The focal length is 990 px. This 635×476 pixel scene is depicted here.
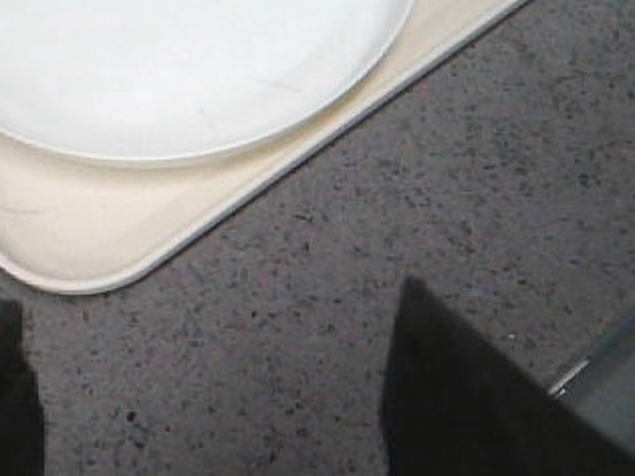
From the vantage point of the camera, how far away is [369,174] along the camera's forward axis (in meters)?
0.309

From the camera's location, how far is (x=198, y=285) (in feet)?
0.951

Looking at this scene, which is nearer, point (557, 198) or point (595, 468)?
point (595, 468)

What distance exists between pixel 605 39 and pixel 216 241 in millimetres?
148

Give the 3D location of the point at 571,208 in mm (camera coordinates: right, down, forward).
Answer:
(76, -9, 308)

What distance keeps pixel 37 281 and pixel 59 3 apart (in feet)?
0.340

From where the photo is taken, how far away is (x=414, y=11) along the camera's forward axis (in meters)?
0.336

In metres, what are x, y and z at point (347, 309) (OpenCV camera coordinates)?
(0.008, 0.020, 0.290)

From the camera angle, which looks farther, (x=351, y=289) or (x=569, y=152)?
(x=569, y=152)

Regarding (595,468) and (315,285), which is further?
(315,285)

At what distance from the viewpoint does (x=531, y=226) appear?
1.000 ft

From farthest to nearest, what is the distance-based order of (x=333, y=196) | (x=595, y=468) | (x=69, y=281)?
(x=333, y=196) → (x=69, y=281) → (x=595, y=468)

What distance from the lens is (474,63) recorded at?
0.329 metres

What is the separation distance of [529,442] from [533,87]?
9.87 inches

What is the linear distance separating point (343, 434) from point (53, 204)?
11.0 cm

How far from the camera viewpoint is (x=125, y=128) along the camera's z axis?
1.008 ft

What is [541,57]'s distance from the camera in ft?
1.089

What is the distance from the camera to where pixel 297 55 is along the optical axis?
0.323 metres

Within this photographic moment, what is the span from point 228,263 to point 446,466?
0.192m

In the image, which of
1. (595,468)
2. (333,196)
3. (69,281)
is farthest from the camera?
(333,196)

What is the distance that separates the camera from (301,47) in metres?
0.324

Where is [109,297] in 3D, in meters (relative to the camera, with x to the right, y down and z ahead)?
(-0.061, 0.017, 0.287)

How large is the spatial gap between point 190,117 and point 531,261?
0.367 feet
